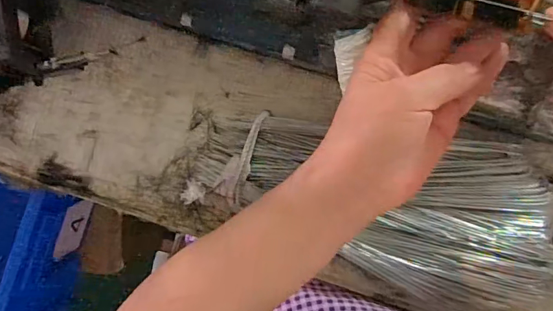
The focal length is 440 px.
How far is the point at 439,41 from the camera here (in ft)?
0.908

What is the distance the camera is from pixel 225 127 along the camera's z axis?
1.351 ft

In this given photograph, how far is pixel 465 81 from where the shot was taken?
254 millimetres

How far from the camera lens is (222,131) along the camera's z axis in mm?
413

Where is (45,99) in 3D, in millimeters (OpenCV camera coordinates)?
(-224, -54, 418)

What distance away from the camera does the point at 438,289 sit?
41.2 centimetres

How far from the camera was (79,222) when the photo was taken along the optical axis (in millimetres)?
774

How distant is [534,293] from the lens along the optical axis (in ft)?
1.322

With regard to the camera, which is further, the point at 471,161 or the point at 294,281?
the point at 471,161

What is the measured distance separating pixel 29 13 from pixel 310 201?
0.278 metres

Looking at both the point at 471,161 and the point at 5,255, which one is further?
the point at 5,255

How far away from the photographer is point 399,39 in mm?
270

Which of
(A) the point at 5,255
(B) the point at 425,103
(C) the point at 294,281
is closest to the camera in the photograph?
(B) the point at 425,103

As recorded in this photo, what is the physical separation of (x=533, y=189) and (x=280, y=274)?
0.839 ft

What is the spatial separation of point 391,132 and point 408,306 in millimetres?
239

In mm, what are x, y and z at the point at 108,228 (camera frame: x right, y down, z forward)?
(-310, 133, 813)

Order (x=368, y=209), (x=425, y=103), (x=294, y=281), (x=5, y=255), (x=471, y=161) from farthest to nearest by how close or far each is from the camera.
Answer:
(x=5, y=255) > (x=471, y=161) > (x=294, y=281) > (x=368, y=209) > (x=425, y=103)

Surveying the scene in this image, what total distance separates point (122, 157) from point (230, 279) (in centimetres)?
19.8

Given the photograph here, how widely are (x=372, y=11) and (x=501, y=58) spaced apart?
3.53 inches

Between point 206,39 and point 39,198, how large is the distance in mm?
363

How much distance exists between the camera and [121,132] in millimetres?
426

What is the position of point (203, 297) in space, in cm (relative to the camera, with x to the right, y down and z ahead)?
(-4.8, 9.1, 29.0)

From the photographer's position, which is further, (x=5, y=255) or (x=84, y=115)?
(x=5, y=255)
